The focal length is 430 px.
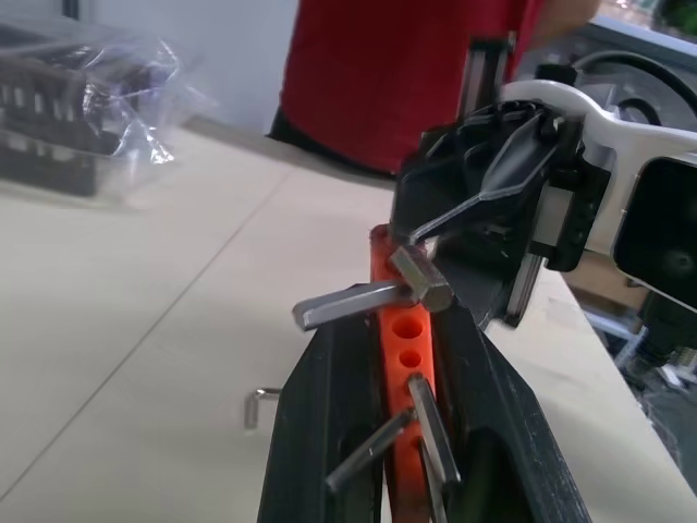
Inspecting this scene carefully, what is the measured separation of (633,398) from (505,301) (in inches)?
12.68

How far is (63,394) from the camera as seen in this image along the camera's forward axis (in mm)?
223

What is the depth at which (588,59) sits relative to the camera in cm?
19.7

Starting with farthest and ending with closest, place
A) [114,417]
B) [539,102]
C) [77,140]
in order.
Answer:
[77,140]
[114,417]
[539,102]

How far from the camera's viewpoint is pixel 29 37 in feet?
1.33

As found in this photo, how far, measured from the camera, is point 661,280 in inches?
5.38

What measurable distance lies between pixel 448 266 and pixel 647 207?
2.52 inches

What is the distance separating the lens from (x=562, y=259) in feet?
0.46

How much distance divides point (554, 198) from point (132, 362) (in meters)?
0.24

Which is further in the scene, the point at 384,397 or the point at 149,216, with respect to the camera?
the point at 149,216

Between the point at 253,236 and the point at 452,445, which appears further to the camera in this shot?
the point at 253,236

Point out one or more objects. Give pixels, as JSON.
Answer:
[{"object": "small bent key", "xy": [253, 409]}]

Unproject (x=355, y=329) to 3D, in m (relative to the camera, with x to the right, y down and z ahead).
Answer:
(0.001, 0.011, 0.073)

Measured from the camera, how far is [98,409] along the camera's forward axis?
0.22 meters

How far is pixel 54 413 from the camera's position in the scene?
0.21 metres

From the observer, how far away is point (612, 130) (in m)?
0.13

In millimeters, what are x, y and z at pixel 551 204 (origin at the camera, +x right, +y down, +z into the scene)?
(66, -19, 139)

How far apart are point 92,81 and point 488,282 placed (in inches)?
14.63
